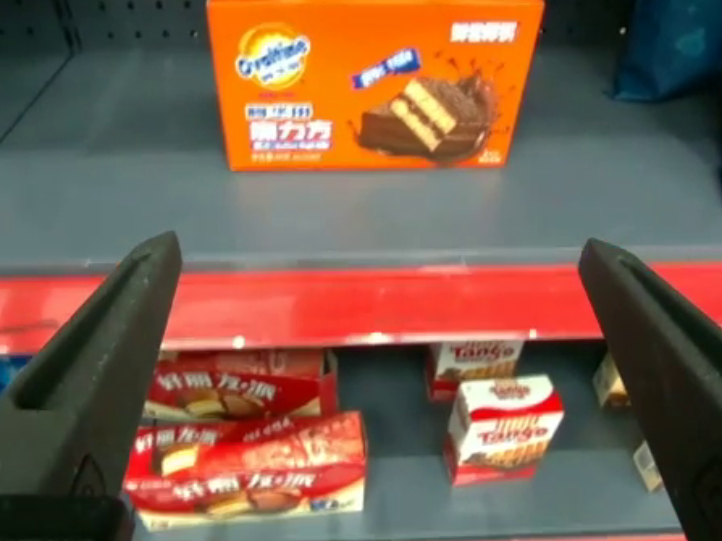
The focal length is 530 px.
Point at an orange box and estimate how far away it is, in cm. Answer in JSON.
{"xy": [372, 67], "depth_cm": 29.3}
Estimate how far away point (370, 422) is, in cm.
64.7
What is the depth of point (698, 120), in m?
0.39
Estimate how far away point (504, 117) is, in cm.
31.4
